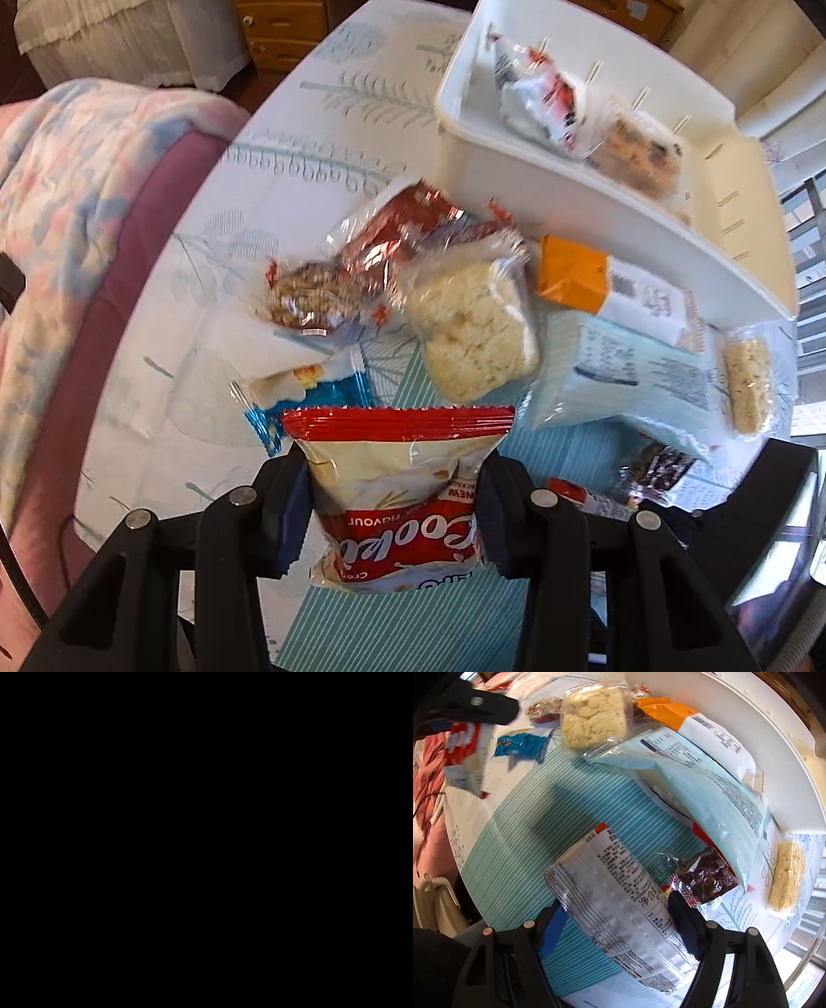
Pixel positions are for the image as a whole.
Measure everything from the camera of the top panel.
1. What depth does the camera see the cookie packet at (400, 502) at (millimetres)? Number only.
94
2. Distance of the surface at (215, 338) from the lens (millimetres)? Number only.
211
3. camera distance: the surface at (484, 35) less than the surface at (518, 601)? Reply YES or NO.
NO
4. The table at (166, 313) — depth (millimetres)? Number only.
211
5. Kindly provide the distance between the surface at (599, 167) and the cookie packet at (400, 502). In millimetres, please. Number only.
281
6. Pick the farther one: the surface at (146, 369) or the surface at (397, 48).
surface at (397, 48)
